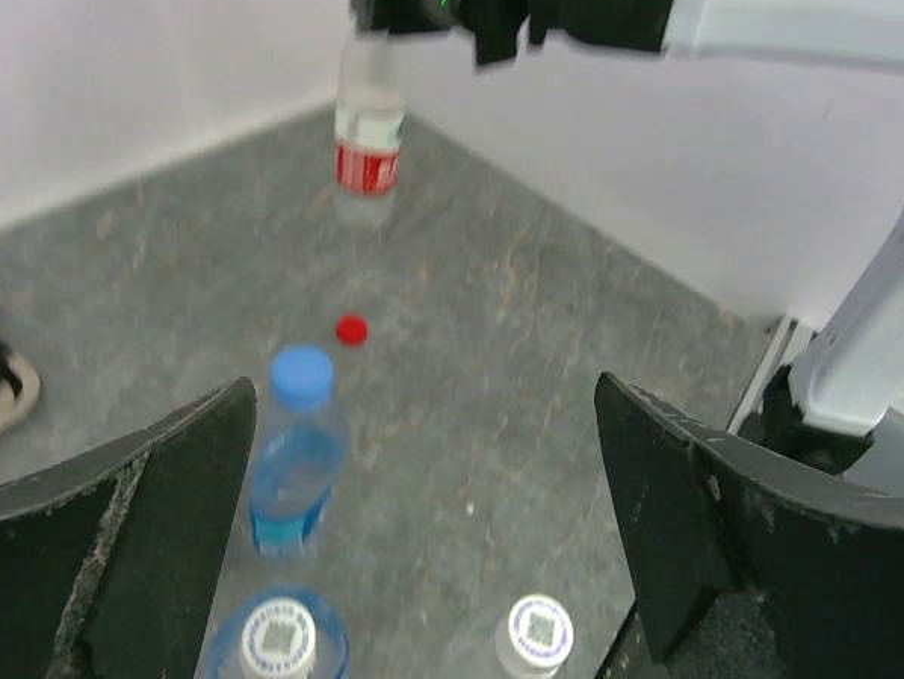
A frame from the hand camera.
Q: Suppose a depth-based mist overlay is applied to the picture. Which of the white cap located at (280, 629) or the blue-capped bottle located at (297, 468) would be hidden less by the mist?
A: The white cap.
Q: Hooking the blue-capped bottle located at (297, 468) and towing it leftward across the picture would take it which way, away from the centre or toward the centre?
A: Away from the centre.
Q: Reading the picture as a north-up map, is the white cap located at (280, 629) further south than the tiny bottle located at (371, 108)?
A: Yes.
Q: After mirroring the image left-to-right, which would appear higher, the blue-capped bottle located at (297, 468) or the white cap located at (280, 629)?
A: The blue-capped bottle.
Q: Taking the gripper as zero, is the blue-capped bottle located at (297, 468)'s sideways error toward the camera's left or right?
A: Left.
